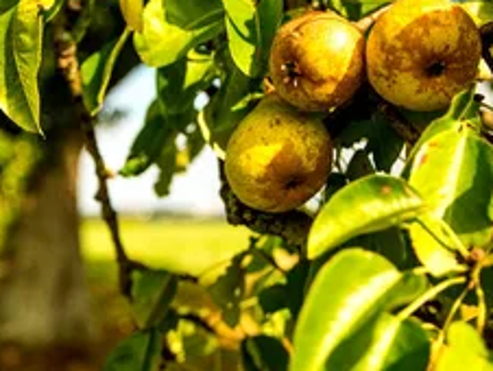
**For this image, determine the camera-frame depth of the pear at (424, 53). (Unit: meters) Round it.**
0.43 m.

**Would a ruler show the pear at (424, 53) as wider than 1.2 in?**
Yes.

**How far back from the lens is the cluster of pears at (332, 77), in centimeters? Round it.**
46 cm.

